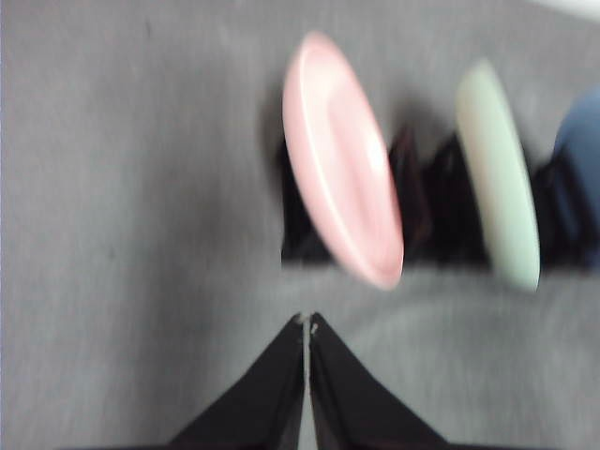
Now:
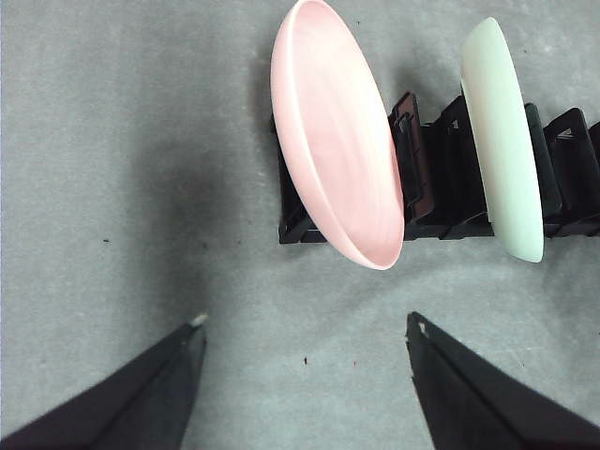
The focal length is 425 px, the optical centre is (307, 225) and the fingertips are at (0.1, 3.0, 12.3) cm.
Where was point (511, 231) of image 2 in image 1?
[508, 262]
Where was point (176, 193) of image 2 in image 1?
[184, 215]
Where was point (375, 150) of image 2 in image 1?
[376, 181]
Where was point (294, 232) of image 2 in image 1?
[296, 255]
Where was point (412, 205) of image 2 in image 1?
[411, 233]
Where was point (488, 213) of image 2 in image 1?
[486, 243]
